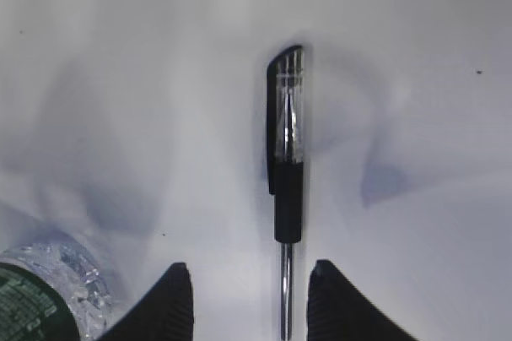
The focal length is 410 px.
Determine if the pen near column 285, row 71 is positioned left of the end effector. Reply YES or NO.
NO
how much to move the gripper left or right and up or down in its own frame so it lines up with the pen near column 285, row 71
right: 0.6 in; up: 2.0 in
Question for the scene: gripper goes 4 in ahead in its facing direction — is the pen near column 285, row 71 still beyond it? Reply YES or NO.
NO
